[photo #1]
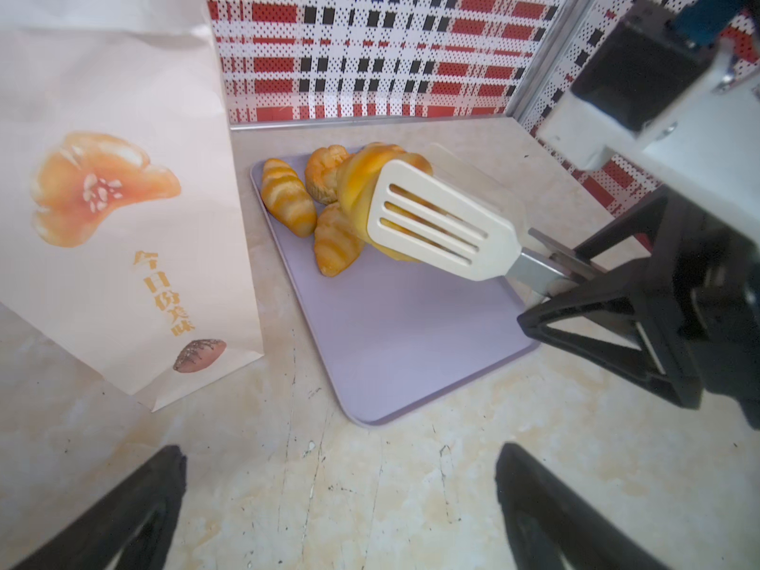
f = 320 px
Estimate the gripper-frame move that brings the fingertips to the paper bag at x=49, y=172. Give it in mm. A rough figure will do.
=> Head 101 mm to the left, 69 mm up and 56 mm forward.
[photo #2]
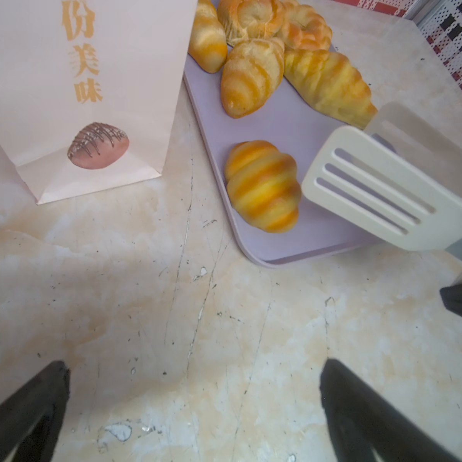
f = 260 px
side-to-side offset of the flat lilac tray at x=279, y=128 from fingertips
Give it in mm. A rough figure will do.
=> 108 mm to the right, approximately.
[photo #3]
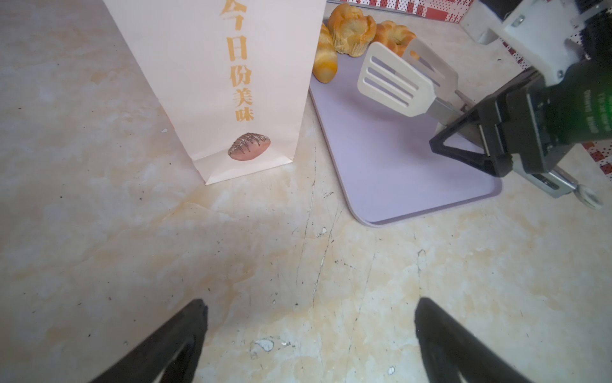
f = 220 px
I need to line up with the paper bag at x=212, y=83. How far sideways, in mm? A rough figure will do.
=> Probably 65 mm to the left.
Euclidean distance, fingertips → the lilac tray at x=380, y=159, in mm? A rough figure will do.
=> I'd put it at 258 mm.
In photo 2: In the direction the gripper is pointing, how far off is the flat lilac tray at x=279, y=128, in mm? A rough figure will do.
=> Estimated 272 mm.
